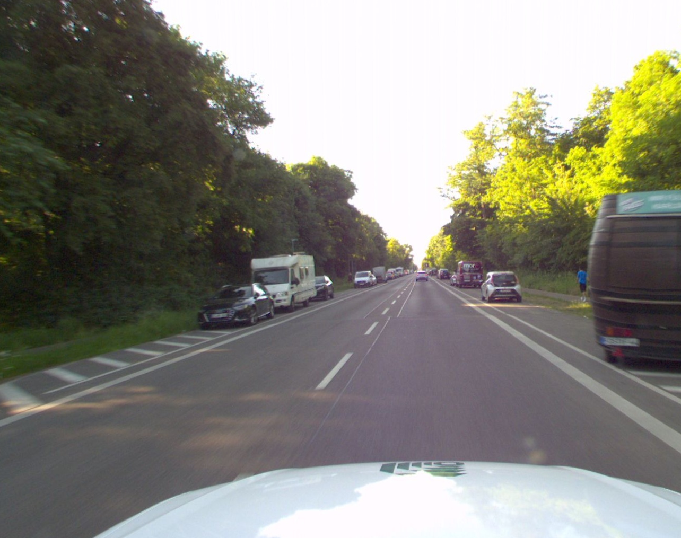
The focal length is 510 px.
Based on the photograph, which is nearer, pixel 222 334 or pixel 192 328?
pixel 222 334

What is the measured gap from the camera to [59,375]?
34.2 feet

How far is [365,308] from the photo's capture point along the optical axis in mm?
21990

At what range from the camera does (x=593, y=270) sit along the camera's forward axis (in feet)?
25.2

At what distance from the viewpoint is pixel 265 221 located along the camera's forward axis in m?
37.6

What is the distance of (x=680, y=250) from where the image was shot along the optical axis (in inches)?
260

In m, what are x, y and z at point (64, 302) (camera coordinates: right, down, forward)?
(-9.69, 1.17, 20.23)

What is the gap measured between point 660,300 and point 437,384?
333 cm

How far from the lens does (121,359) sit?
12.0 meters

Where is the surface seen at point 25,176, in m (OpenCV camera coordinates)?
(-8.49, -2.53, 15.65)

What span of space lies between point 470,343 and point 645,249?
4438 mm

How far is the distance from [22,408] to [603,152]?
3416cm

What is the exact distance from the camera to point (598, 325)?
781 cm

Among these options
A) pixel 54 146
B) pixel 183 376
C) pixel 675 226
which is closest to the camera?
pixel 675 226

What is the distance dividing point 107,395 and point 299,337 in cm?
579

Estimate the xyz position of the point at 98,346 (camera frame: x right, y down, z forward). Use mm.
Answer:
(-5934, 1923, 14027)

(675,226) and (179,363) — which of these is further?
(179,363)

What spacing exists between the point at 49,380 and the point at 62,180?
9.90 meters

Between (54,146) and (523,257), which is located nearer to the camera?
(54,146)

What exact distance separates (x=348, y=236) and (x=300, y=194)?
16.3 meters

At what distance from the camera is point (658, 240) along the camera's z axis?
6.73 metres

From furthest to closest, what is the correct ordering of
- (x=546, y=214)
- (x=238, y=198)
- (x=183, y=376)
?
1. (x=546, y=214)
2. (x=238, y=198)
3. (x=183, y=376)

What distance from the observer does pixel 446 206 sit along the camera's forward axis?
76.2 meters
